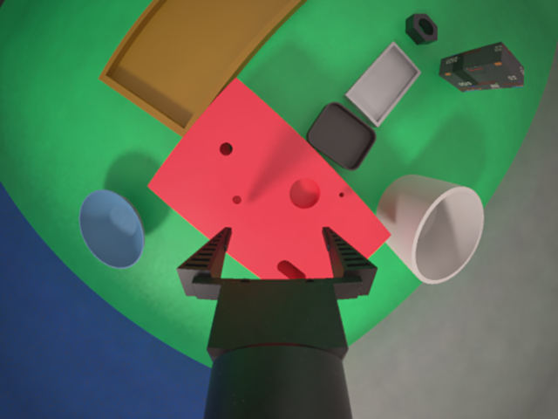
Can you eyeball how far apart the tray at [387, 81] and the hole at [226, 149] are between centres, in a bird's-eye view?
~18.3cm
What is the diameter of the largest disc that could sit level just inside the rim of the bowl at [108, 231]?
~9.3cm
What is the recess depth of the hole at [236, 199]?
~0.6cm
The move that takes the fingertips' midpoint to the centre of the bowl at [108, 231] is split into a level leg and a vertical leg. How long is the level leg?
~18.9cm
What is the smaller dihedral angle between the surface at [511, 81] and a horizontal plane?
~89 degrees
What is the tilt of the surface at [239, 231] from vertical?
~90 degrees
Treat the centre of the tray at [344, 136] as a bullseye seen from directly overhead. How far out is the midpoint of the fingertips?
~10.4cm
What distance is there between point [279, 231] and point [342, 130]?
~12.9cm
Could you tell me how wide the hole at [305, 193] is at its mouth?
~2.7cm
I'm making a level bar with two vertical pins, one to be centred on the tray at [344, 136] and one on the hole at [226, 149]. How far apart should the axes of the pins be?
~11.4cm
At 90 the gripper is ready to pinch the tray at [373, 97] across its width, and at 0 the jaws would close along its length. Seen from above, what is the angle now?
~51 degrees
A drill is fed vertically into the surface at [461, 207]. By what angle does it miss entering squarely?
~88 degrees
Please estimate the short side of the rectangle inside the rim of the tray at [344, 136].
~5.0cm
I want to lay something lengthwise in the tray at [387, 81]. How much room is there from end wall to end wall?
~9.1cm
